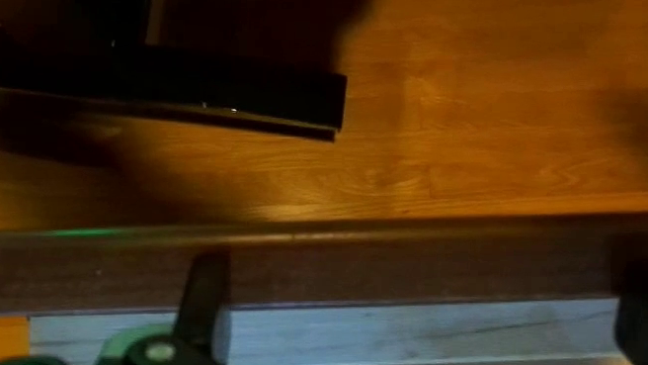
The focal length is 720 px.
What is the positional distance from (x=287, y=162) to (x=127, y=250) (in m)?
0.888

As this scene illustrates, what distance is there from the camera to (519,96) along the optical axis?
3.580 feet

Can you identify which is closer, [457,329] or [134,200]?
[457,329]

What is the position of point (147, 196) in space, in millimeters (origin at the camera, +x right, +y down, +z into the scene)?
(-253, 20, 1025)

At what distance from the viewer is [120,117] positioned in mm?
1037

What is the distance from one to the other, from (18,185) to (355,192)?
0.482 metres

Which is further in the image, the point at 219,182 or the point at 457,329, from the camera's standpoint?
the point at 219,182

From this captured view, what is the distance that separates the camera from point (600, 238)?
0.559 ft

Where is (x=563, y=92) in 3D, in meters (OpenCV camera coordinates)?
(0.351, -0.132, 1.098)

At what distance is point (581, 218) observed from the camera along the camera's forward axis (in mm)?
173

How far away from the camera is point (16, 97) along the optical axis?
1028mm

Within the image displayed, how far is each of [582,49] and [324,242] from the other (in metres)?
1.041

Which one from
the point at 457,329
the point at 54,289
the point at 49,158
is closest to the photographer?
the point at 54,289

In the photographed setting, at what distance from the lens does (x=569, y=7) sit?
1116 millimetres

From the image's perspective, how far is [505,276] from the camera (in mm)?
167

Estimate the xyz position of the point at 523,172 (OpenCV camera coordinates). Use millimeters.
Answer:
(288, -14, 1076)

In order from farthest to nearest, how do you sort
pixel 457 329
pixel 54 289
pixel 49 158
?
pixel 49 158, pixel 457 329, pixel 54 289

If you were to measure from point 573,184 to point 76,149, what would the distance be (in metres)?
0.722

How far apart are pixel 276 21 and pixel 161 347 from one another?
3.276ft

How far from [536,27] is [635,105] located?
18.5 cm

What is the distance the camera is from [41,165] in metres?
1.018

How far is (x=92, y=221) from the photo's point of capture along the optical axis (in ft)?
3.324

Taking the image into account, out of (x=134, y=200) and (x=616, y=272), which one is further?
(x=134, y=200)
